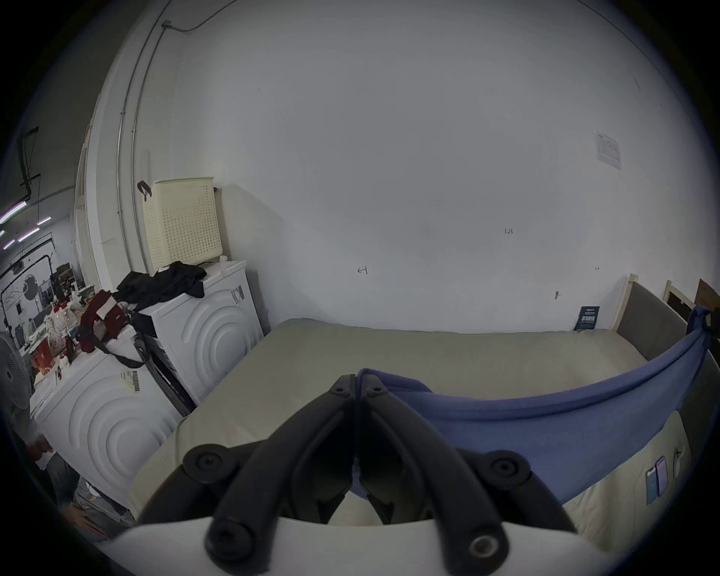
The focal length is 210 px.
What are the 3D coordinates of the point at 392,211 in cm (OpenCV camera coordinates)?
(12.7, -31.4, 82.2)

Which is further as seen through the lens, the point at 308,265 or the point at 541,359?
the point at 308,265

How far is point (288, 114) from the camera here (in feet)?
2.407

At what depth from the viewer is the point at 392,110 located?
2.136 ft

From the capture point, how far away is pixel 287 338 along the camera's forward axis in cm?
91.4

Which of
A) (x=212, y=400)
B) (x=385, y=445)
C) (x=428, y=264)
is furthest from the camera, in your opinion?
(x=428, y=264)

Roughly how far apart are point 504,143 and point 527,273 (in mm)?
566

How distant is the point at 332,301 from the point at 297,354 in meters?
0.338

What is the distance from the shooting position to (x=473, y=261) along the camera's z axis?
0.808m

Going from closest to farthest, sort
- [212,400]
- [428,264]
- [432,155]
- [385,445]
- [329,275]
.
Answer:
1. [385,445]
2. [212,400]
3. [432,155]
4. [428,264]
5. [329,275]

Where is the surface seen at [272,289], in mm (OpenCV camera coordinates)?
(-500, 4, 1135)

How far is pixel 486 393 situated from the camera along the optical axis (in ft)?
1.810

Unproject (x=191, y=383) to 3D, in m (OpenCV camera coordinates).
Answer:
(-0.670, 0.374, 0.612)

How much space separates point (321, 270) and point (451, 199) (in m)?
0.661

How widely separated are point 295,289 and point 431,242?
0.710 meters

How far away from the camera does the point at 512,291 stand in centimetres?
80.0

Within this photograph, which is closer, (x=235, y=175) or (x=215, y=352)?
(x=215, y=352)

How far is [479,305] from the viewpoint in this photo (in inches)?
34.05

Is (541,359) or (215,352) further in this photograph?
(215,352)

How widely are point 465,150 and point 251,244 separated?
112.6 cm

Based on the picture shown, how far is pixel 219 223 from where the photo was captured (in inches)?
42.01

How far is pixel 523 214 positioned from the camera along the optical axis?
2.212 feet

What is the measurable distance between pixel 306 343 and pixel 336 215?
22.38 inches
